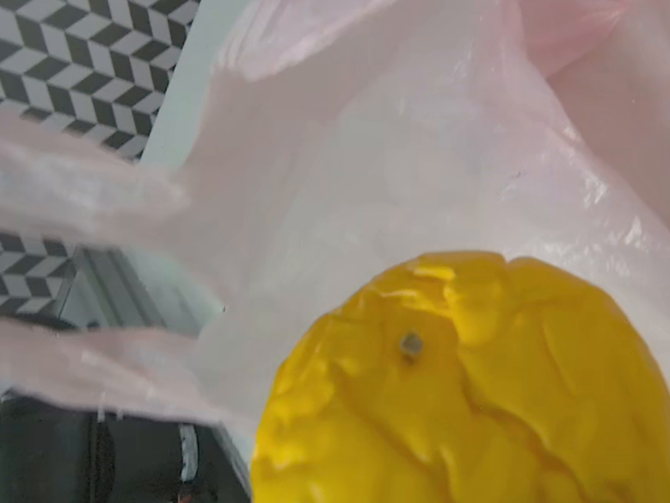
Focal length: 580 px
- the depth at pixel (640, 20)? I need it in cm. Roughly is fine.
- The camera is 24cm from pixel (640, 20).
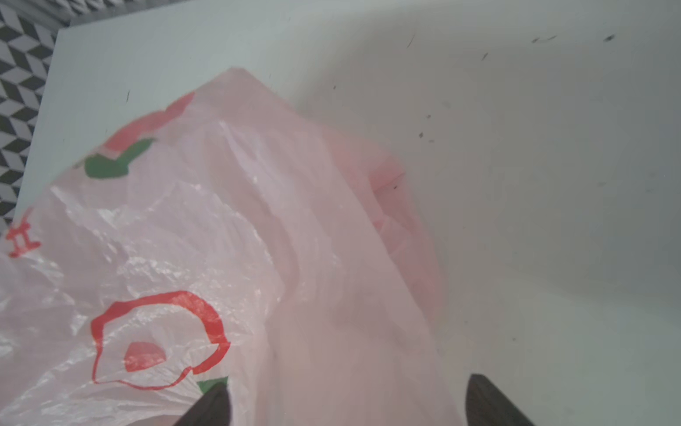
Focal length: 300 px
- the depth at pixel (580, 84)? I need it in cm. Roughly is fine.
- The camera is 17cm from pixel (580, 84).
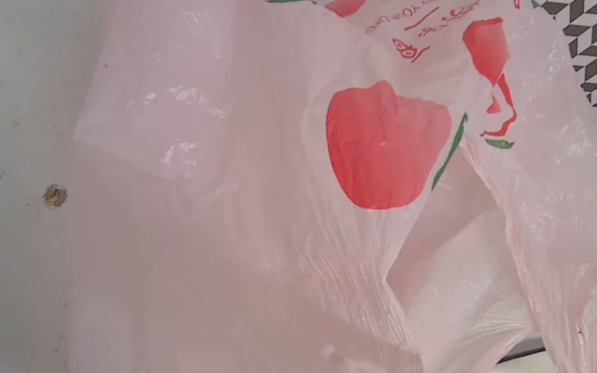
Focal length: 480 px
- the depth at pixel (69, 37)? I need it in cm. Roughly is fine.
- The camera is 31cm from pixel (69, 37).
